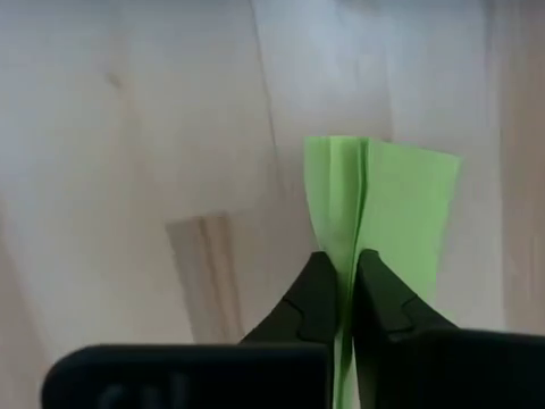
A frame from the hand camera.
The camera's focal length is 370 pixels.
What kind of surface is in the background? It is a pale surface that looks like wood.
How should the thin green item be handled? Gently, to avoid creasing or tearing it.
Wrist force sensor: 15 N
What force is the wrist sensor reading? 15 N
how far away is the spot near [383, 194] from the camera in this shot
[inches] ~5.0 inches.
what is distance between the surface at [420, 23] and the surface at [73, 224]
[inches] ~5.6 inches.
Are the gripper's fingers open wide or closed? The fingers are closed, pinching something between them.
